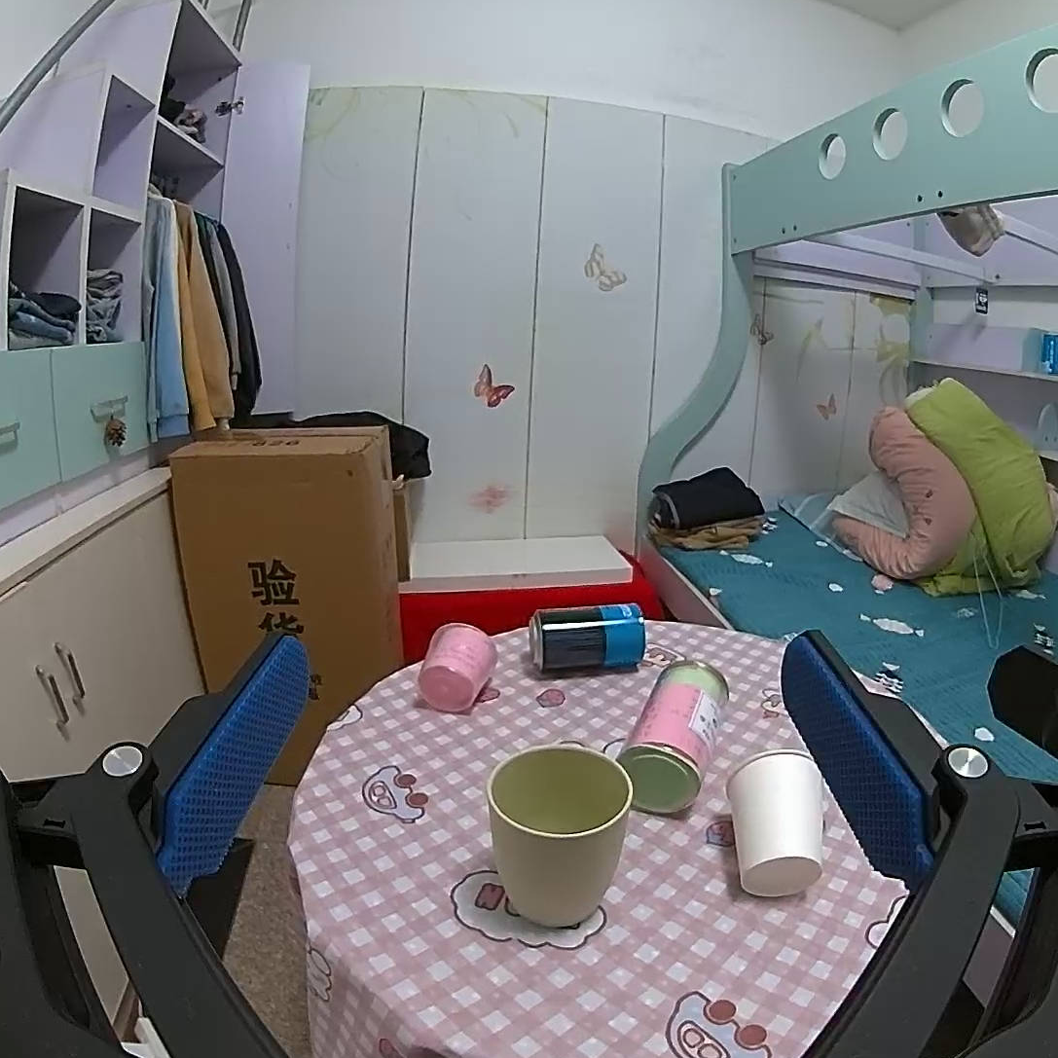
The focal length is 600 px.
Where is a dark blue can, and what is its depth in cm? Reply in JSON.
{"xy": [588, 638], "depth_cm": 57.6}
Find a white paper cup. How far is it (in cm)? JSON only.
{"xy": [778, 821], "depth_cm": 30.7}
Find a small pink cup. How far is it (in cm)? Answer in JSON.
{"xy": [456, 666], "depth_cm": 51.3}
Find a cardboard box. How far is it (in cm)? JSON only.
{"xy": [286, 550], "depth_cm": 110.3}
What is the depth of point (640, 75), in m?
1.715
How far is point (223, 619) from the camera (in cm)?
111.7
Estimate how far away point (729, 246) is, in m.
1.836
